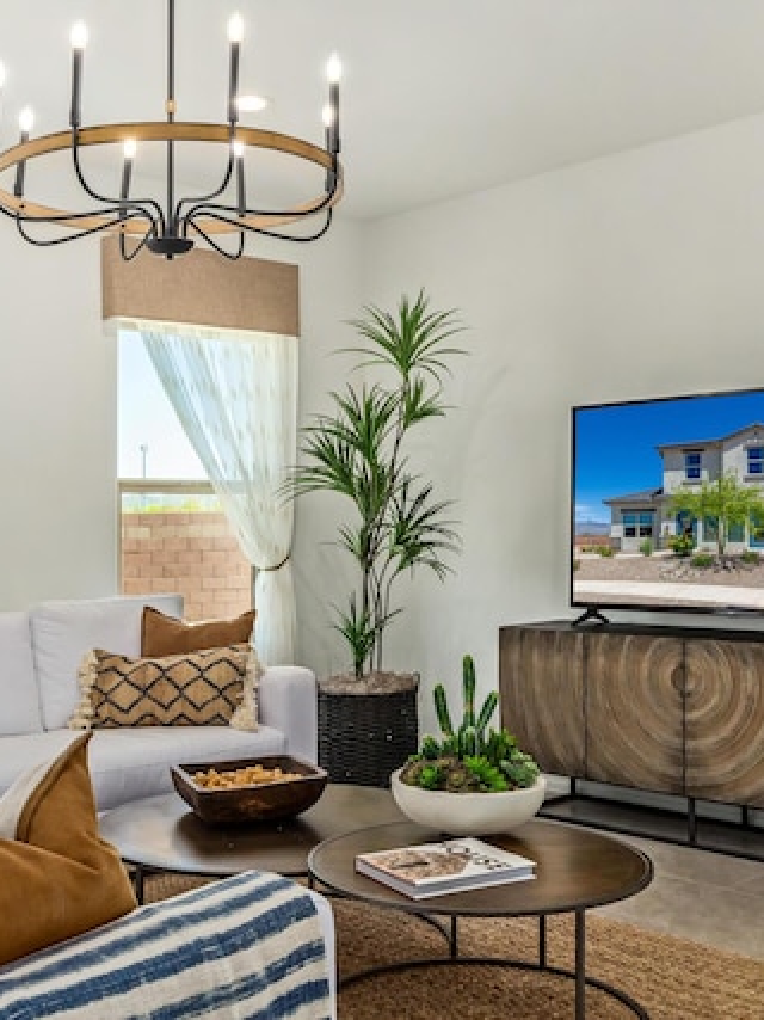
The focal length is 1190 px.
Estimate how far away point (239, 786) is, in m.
2.875
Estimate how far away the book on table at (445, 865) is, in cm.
242.2
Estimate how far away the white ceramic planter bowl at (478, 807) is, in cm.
265.8
